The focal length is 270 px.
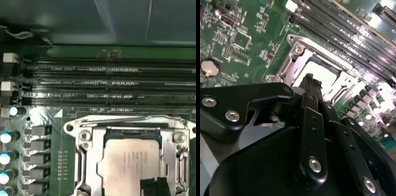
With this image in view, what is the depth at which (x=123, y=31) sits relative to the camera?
17.2cm

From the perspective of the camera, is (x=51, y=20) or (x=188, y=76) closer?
(x=51, y=20)

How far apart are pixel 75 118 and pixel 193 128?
88mm

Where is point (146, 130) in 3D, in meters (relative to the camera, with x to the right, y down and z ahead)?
(0.036, 0.024, 0.195)

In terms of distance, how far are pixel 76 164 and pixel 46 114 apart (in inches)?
1.72

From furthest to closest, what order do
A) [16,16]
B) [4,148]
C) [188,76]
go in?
[4,148] → [188,76] → [16,16]

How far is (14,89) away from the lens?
20.0 cm

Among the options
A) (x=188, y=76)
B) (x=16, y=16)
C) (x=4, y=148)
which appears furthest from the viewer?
(x=4, y=148)

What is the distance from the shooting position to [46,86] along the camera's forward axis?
0.689 feet

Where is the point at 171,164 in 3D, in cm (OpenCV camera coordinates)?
(5.3, 4.8, 19.1)

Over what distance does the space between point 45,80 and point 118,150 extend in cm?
7.5

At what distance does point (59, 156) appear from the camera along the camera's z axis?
8.23 inches

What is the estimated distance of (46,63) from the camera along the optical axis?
211 millimetres

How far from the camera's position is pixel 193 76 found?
194 millimetres

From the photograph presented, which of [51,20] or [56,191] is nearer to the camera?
[51,20]

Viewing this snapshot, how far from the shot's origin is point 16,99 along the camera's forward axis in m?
0.20

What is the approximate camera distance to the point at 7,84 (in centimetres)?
19.7

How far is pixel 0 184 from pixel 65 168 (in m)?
0.05

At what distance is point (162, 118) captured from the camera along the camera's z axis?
0.20 metres

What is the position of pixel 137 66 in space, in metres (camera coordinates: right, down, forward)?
(0.030, -0.024, 0.201)

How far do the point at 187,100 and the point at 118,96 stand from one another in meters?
0.05

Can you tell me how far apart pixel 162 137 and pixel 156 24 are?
83 millimetres

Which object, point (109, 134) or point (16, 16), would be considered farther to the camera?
point (109, 134)
